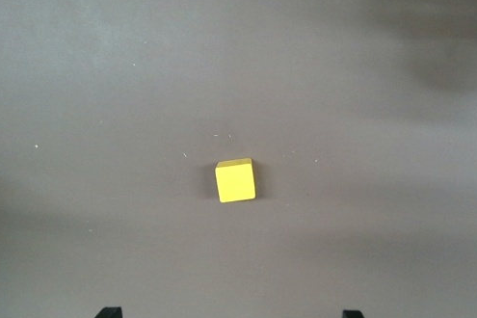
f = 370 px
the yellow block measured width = 50 mm.
